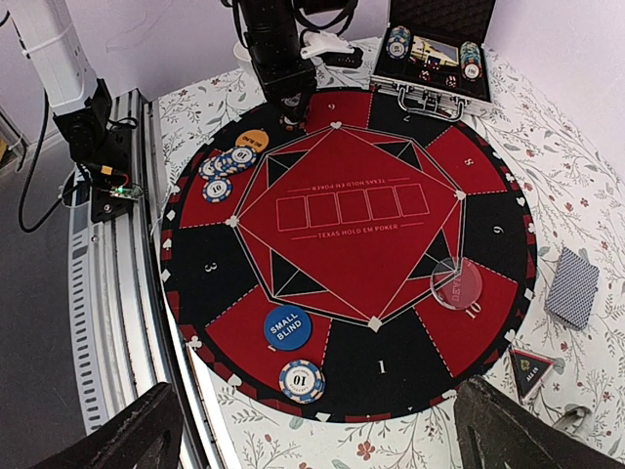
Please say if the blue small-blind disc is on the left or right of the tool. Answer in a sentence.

Pretty sure it's left.

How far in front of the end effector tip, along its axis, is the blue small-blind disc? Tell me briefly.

Looks like 8 inches.

